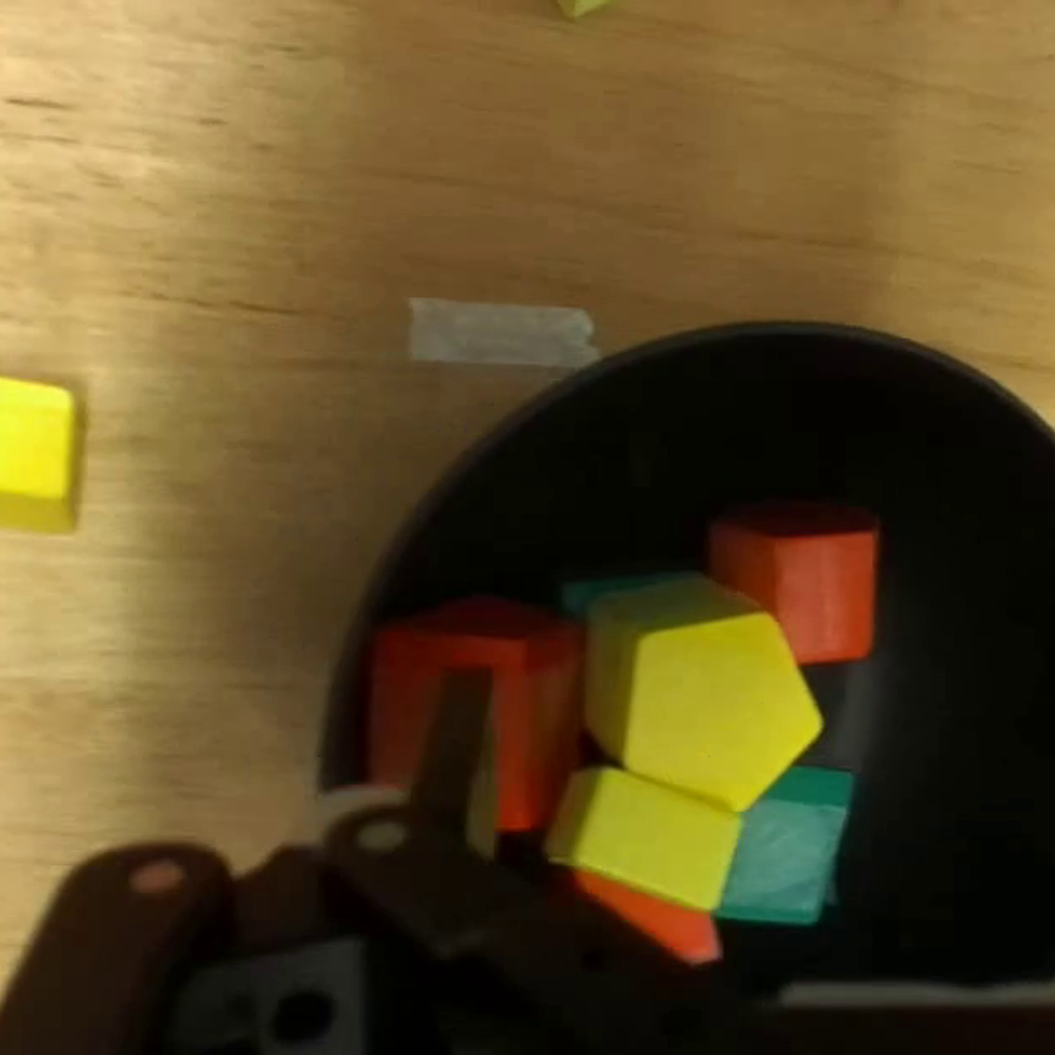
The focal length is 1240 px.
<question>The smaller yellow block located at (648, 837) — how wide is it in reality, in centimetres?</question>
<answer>1.9 centimetres</answer>
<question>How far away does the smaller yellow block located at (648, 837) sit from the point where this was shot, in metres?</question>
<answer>0.221 metres</answer>
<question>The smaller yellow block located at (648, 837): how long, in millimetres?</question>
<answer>33 millimetres</answer>
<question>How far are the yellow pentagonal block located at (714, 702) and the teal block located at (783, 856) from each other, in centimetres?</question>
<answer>4.1 centimetres</answer>
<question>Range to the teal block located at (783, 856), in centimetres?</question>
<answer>24.6 centimetres</answer>
